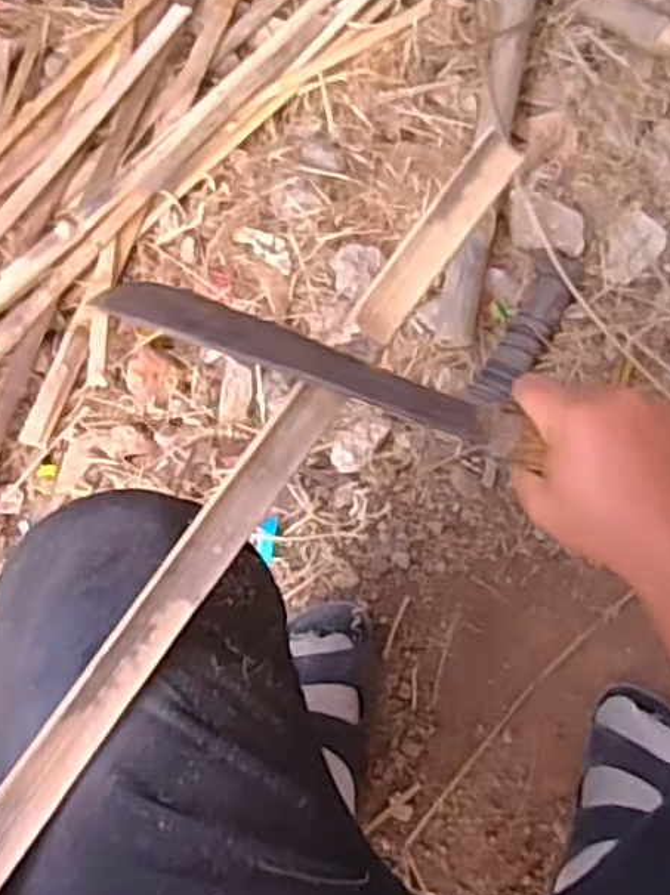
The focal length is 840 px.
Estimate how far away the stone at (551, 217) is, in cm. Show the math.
Edges: (510, 221), (585, 221)
Physical size: about 8.7 cm
Size in the image = 585 - 510 = 75 px
Depth = focal length * physical size / size in the image = 840 * 8.7 / 75 = 97.4 cm
